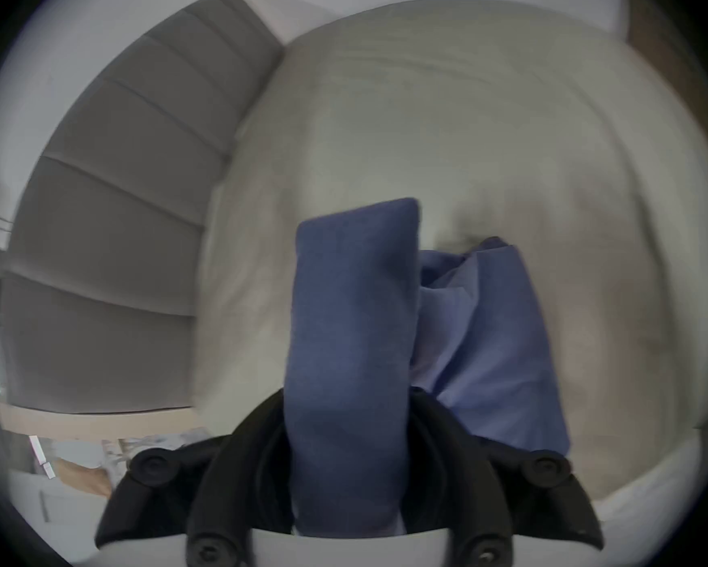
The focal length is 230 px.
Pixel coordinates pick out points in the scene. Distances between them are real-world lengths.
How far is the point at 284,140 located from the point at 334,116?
9.7cm

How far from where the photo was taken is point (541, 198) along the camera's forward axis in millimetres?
165

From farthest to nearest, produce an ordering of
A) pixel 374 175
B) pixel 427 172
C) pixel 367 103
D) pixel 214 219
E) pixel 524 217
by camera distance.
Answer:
1. pixel 214 219
2. pixel 367 103
3. pixel 374 175
4. pixel 427 172
5. pixel 524 217

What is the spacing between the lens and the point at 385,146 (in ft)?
0.802

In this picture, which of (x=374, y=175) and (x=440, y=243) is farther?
(x=374, y=175)

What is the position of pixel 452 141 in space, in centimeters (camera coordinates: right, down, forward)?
(11.1, -15.8, 21.2)

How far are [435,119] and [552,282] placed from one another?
22.4 centimetres

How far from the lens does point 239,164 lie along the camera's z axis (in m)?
0.372

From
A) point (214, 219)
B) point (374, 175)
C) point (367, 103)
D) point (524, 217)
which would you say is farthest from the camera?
point (214, 219)

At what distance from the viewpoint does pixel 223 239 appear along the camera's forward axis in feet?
1.115

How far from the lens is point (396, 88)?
25.8cm

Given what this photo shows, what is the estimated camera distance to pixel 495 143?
191 mm

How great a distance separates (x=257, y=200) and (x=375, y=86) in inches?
10.42

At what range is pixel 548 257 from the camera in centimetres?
15.6

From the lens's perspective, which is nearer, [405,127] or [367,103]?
[405,127]

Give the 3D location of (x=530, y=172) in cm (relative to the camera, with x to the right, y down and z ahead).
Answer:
(18.2, -11.3, 17.2)

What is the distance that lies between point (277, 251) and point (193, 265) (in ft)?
0.644

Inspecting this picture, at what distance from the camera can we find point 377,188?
0.238 metres

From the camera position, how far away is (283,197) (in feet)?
0.969

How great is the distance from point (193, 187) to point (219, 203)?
0.198 ft

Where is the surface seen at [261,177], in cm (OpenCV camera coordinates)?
(-14.9, -17.1, 32.8)

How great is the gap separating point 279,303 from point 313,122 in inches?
11.33

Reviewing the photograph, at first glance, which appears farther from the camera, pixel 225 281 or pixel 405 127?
pixel 225 281
